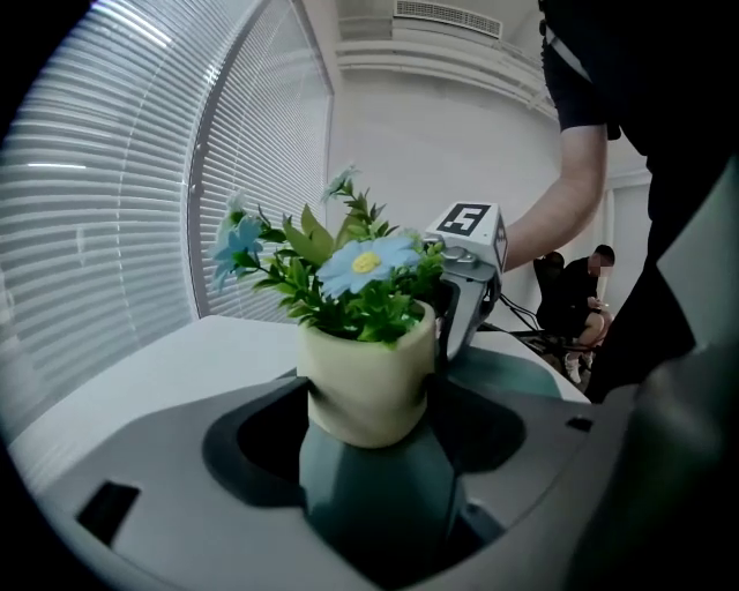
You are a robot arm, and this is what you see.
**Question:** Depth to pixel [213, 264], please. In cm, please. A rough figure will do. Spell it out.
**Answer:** Thirty-seven centimetres

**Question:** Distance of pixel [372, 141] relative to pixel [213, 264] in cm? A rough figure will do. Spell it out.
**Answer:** One hundred fifty-nine centimetres

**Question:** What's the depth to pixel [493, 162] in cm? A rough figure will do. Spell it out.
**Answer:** One hundred twenty-six centimetres

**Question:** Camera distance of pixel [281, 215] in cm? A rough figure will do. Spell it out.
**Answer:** Sixty-nine centimetres

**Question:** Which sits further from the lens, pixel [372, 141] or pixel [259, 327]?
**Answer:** Pixel [372, 141]

